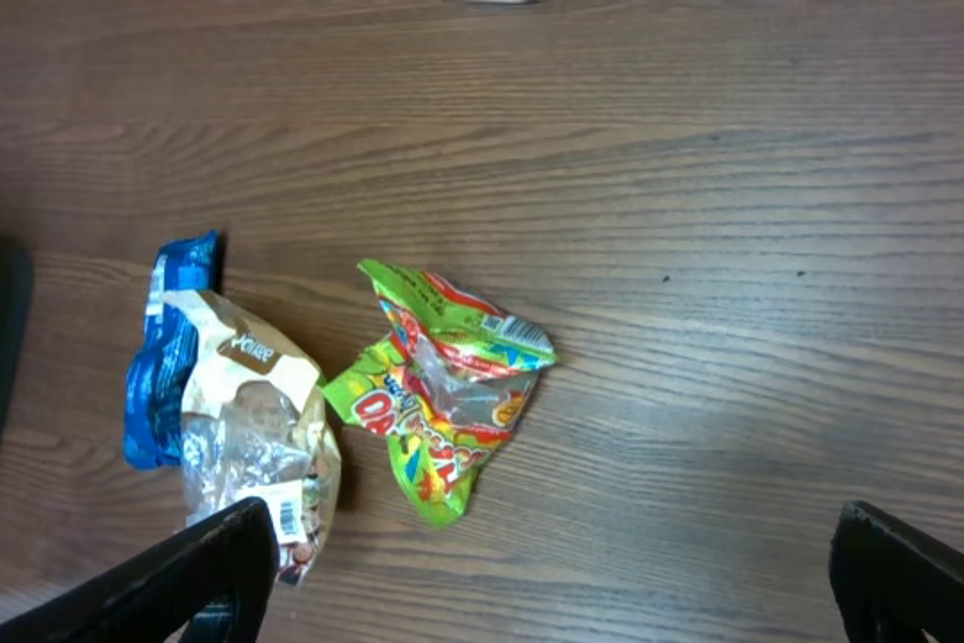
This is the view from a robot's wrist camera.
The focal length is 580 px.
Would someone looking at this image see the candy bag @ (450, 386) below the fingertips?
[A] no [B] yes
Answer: A
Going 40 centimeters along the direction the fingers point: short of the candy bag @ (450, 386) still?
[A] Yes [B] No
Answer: B
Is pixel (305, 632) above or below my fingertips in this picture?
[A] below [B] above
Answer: A
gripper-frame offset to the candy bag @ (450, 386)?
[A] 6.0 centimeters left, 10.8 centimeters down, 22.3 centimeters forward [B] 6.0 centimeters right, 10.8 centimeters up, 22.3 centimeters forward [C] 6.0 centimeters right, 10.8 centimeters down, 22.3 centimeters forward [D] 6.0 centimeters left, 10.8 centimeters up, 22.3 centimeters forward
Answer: A
